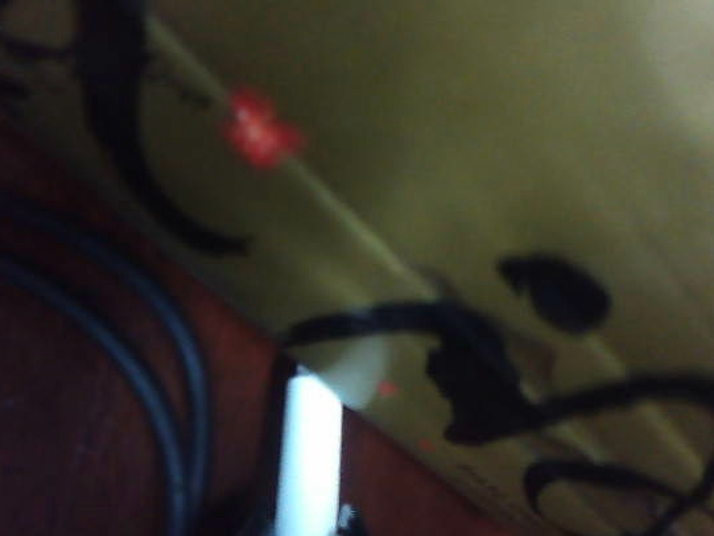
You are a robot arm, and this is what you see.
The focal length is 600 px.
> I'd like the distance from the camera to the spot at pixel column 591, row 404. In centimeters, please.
7
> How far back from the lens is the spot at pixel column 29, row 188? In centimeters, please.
9
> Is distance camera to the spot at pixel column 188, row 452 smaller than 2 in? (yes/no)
no
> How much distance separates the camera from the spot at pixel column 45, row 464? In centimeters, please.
9
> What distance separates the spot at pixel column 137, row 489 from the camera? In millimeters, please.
96
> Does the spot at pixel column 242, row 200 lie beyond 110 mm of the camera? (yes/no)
no
